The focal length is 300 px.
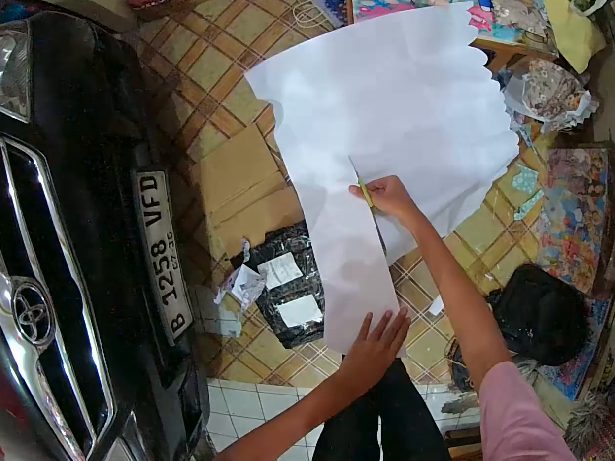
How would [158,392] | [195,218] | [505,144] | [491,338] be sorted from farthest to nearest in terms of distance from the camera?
[195,218]
[158,392]
[505,144]
[491,338]

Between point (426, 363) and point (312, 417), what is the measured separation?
3.289ft

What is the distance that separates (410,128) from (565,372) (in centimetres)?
122.9

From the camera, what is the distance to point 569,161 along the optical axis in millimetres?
768

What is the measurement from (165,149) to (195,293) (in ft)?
2.090

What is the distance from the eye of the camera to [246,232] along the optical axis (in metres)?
1.135

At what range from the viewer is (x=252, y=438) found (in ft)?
1.104

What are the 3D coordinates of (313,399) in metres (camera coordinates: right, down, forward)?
(0.005, 0.231, 0.369)

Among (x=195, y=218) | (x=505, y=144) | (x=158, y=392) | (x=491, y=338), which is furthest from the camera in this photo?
(x=195, y=218)

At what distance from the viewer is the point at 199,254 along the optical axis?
3.937ft

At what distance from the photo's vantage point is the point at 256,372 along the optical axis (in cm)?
129.0

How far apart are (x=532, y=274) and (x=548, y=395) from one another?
626 millimetres

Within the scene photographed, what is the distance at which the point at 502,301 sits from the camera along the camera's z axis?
1044 millimetres

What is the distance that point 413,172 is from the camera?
21.78 inches

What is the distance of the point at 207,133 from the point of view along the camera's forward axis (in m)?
1.128

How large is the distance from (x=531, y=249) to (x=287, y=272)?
996 millimetres

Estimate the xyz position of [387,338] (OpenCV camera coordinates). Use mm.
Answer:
(120, 164, 427)

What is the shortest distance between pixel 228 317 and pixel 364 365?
971mm

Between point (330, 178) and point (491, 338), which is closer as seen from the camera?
point (491, 338)

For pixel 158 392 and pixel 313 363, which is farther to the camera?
pixel 313 363

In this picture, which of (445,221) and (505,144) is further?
(445,221)

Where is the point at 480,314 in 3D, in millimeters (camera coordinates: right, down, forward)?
(234, 112, 352)

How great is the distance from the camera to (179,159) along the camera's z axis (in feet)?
3.784
